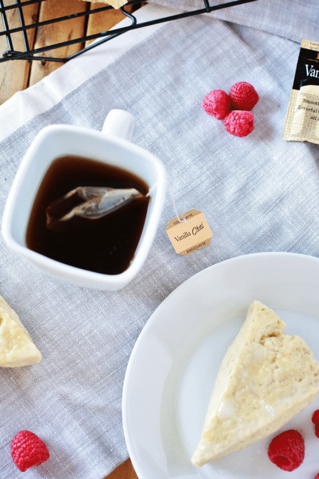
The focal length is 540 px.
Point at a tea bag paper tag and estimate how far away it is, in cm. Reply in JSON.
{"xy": [188, 232], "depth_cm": 33.2}
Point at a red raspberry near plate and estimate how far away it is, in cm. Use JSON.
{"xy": [287, 450], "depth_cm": 33.0}
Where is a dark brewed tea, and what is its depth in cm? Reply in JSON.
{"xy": [91, 234], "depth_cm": 30.0}
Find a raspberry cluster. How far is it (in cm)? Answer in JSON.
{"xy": [233, 107], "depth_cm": 37.3}
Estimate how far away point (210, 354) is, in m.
0.35
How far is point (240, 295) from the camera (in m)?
0.34
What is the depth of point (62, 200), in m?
0.30
